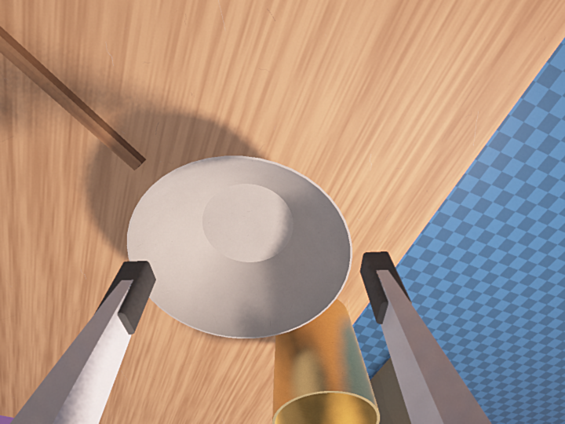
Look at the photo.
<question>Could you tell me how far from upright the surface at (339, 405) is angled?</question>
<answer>1°</answer>
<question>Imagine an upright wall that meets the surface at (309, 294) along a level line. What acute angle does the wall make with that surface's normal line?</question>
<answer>56°</answer>
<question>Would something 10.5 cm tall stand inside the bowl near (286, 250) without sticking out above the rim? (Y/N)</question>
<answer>N</answer>
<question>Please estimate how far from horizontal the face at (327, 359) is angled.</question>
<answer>89°</answer>
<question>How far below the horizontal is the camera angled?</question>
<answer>62°</answer>
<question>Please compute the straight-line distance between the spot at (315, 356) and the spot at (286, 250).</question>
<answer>9.4 cm</answer>
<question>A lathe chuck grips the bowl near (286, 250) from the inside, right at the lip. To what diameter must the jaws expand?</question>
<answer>16.3 cm</answer>
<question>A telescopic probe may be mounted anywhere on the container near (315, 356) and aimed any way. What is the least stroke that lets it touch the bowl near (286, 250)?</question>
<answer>1.7 cm</answer>
